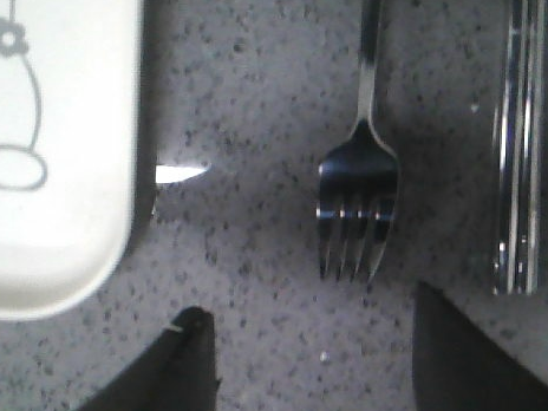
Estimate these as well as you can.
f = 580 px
**Can you measure pixel (464, 266) to pixel (241, 36)?
A. 10 cm B. 7 cm**
A.

**What's the distance from my viewpoint to pixel (325, 41)?
A. 38 cm B. 18 cm**
B.

**What's the straight distance from pixel (219, 137) over to pixel (66, 298)?
A. 2 cm B. 1 cm C. 4 cm D. 7 cm**
D.

